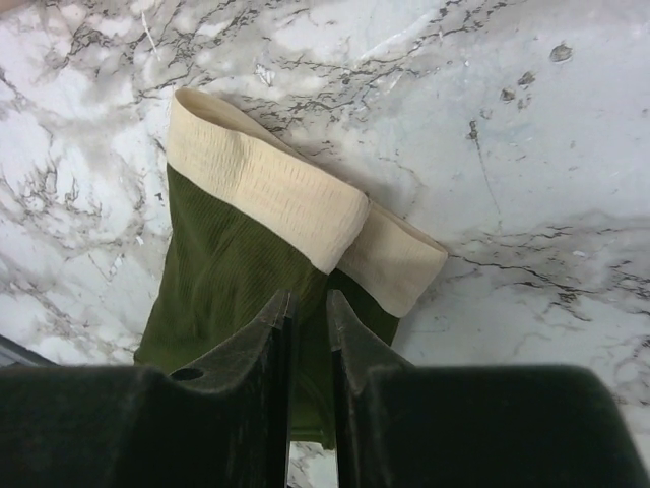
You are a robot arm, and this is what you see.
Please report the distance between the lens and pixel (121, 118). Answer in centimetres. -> 24.8
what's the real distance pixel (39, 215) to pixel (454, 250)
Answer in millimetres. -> 359
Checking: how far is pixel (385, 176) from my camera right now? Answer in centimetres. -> 17.2
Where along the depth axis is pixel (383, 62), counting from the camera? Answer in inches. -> 6.2
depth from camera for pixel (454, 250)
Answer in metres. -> 0.168
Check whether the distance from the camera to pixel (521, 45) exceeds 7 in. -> No.
